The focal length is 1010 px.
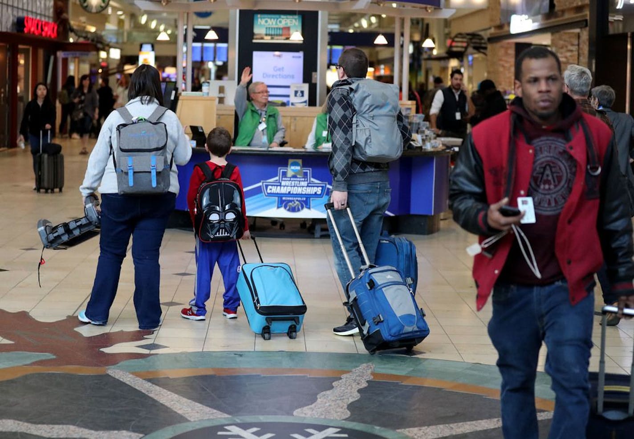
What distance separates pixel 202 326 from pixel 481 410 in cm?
226

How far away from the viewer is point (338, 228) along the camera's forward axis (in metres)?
5.86

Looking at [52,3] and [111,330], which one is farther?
[52,3]

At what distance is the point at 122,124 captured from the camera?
572cm

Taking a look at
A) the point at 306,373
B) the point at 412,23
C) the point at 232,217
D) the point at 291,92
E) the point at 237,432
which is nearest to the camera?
the point at 237,432

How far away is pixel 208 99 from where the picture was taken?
11.6 m

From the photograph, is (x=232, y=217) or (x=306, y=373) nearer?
(x=306, y=373)

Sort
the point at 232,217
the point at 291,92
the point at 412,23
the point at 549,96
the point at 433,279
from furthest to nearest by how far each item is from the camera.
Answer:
the point at 412,23, the point at 291,92, the point at 433,279, the point at 232,217, the point at 549,96

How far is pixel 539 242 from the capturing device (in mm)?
3201

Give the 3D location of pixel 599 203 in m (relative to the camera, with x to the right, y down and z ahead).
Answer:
(0.92, -0.05, 3.29)

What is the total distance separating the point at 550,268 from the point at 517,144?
1.35 feet

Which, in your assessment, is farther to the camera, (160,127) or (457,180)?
(160,127)

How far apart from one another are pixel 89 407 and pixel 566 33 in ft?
54.9

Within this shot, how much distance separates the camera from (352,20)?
42344 millimetres

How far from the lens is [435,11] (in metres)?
15.6

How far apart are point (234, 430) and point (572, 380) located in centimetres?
161

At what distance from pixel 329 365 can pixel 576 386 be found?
2.34 meters

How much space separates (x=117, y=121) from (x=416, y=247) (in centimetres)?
495

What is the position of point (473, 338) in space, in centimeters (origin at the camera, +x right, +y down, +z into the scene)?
(95, 72, 611)

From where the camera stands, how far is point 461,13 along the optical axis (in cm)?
3578

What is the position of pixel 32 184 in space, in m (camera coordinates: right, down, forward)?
(-4.39, -0.53, 15.52)

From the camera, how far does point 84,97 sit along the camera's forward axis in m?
27.0

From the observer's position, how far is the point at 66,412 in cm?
442
